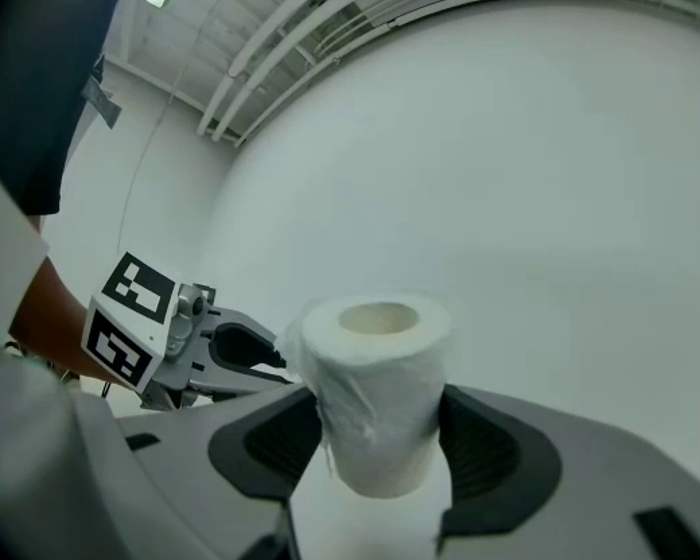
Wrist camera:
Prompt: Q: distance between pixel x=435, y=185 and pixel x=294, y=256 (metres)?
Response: 0.401 m

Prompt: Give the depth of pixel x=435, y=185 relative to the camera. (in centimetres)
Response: 32.7 cm

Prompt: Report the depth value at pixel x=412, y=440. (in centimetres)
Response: 8.4 cm

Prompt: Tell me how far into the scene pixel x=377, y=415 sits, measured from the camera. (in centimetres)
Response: 7.9 cm

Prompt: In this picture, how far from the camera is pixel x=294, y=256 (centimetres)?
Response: 56.3 cm

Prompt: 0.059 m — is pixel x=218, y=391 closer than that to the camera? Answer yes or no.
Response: no

